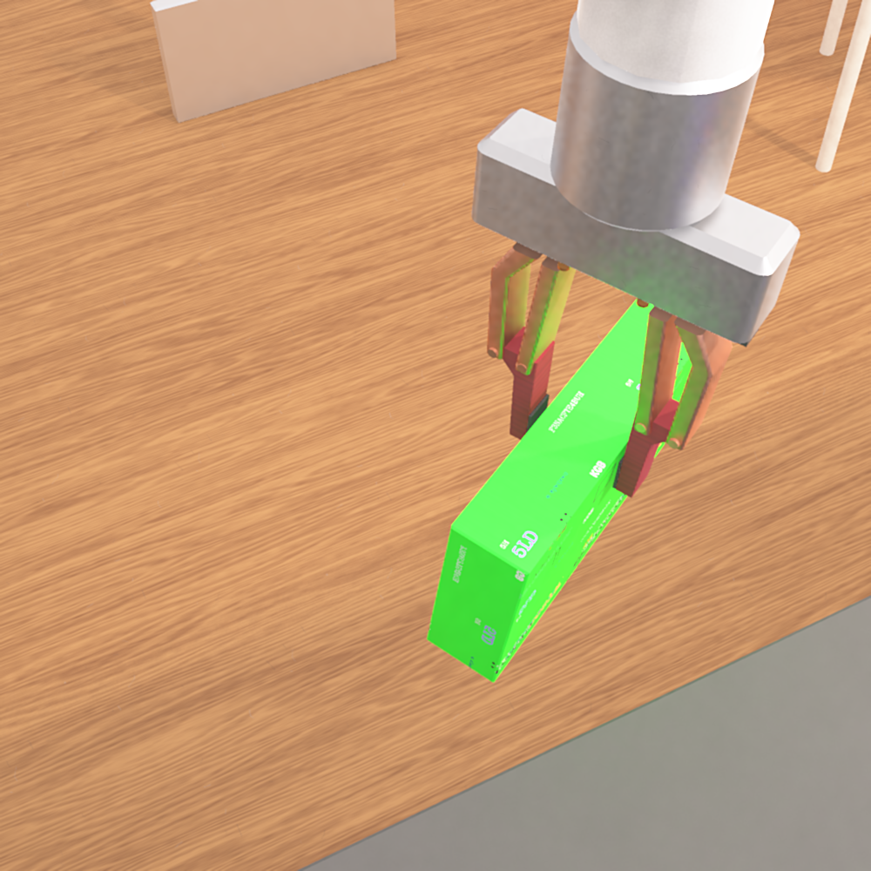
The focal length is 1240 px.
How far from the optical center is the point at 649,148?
1.302 ft

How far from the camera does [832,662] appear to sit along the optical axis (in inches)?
24.37

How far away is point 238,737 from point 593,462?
3.899ft

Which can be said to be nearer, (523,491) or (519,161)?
(519,161)

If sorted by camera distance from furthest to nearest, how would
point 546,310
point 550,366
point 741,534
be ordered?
point 741,534
point 550,366
point 546,310

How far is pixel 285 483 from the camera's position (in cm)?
186.4

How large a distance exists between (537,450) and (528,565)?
0.189 ft

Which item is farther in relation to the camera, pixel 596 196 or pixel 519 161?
pixel 519 161

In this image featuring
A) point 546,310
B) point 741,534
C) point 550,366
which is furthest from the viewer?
point 741,534

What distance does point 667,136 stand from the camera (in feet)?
1.288

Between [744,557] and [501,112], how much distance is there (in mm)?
1089

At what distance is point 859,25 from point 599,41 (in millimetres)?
1905

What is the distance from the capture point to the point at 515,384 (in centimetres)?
54.4

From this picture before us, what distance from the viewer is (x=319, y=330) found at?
2065 millimetres

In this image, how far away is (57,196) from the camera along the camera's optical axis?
2.289 metres

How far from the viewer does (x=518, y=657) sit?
5.494 feet

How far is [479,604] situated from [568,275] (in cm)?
14.2

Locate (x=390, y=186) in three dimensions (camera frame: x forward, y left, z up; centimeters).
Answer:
(229.6, 8.3, 45.9)

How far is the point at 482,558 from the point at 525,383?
0.279ft

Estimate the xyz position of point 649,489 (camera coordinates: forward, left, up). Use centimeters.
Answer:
(185.0, -31.8, -8.1)

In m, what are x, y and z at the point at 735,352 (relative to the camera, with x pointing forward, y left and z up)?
(2.024, -0.488, 0.135)

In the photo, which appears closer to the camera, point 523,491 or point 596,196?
point 596,196

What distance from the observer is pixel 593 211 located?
0.423 meters
